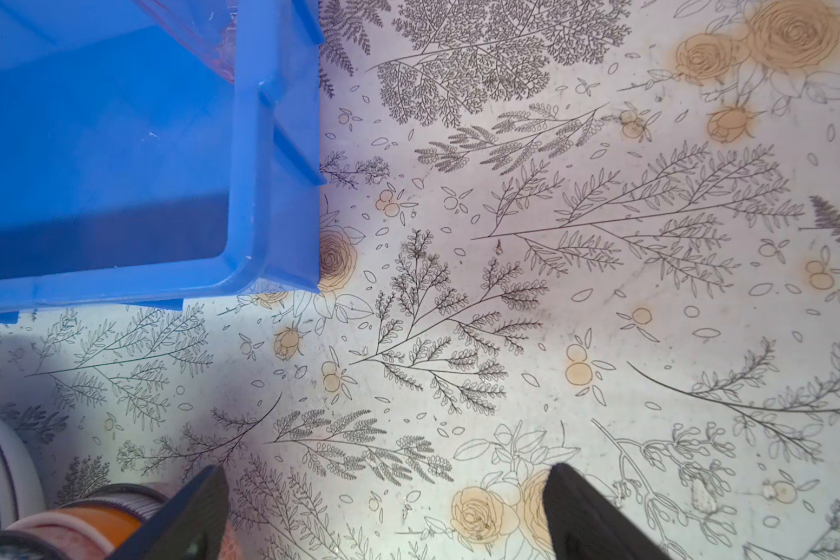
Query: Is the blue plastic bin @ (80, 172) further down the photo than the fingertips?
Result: no
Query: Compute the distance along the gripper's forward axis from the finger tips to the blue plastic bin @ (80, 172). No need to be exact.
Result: roughly 24 cm
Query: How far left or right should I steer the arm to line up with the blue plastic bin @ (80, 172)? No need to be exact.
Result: left 24 cm
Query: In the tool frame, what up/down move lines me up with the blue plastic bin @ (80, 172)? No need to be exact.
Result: up 3 cm
